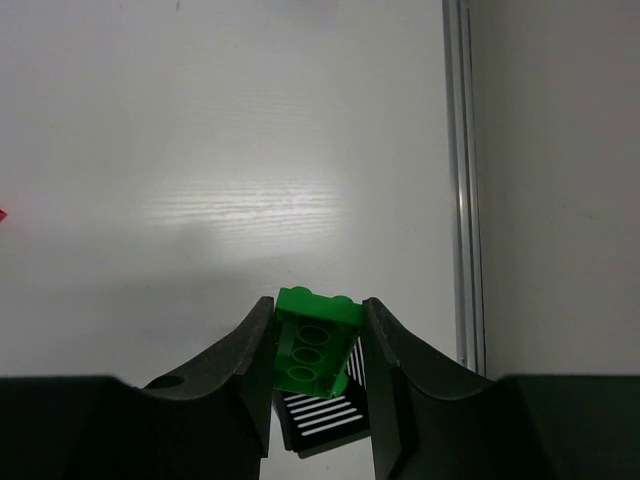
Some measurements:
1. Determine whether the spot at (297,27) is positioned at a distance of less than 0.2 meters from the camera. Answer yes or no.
no
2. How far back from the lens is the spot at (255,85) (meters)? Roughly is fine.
I'd say 0.36 meters.
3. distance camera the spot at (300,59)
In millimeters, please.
The depth is 374 millimeters.
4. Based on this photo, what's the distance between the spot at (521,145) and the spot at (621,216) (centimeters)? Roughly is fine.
About 13 centimeters.
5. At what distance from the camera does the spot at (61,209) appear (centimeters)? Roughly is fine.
Depth: 32 centimeters.
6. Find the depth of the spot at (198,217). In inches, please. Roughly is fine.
About 14 inches.
